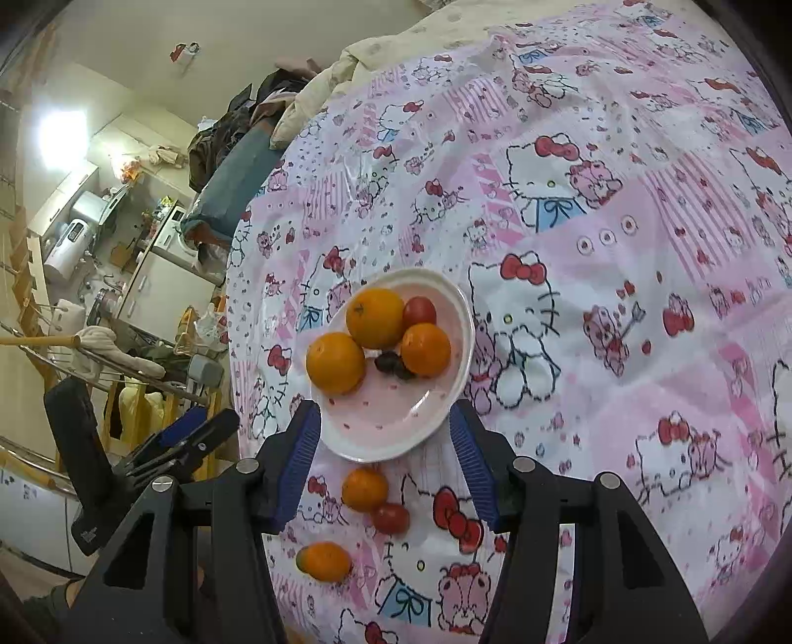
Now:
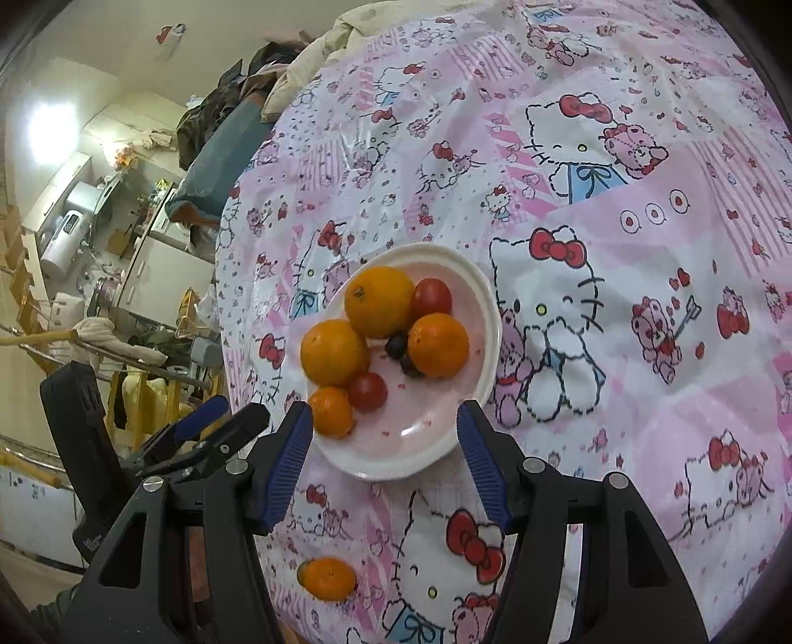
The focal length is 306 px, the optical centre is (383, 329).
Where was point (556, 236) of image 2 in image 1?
[523, 260]
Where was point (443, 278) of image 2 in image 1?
[429, 296]
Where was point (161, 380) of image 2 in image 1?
[158, 394]
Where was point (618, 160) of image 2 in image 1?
[579, 193]
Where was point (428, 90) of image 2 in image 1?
[424, 130]
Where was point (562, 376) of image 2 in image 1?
[524, 371]
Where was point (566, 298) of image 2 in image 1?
[528, 310]
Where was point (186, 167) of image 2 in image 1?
[197, 188]
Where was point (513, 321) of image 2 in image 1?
[485, 329]
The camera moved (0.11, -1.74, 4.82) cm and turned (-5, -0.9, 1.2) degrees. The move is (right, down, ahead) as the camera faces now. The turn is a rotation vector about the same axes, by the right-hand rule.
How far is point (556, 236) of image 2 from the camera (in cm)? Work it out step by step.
Match in image 1: (523, 260)
Lens distortion: too large to triangulate
Estimated depth: about 18.2 cm
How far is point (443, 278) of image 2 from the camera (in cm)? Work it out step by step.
Match in image 1: (429, 296)
Lens distortion: small
Without the rotation = (429, 296) rotated by (5, 0.9, -1.2) degrees = (434, 268)
Disparity in y = 268 - 278 = -10 px
Pixels from centre = 268 - 329 = -61 px
Depth = (focal length * move down - pixels from centre * move ahead) / disparity = (306 * (-1.74) - (-61) * 4.82) / (-10) = (-532.44 - (-294.02)) / (-10) = -238.42 / (-10) = 23.8 cm
